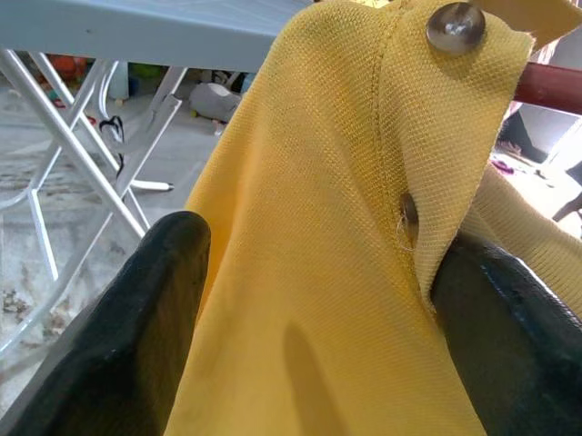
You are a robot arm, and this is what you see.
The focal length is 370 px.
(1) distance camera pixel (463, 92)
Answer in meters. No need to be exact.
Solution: 0.07 meters
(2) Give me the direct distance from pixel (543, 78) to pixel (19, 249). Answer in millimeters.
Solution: 1127 millimeters
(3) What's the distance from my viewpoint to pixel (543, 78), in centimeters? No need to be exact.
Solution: 7 centimeters
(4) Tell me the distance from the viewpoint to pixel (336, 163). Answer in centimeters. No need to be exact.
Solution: 9 centimeters
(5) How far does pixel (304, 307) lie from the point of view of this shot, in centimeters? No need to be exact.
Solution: 12 centimeters
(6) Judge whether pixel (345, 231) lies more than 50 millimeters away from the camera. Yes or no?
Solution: Yes
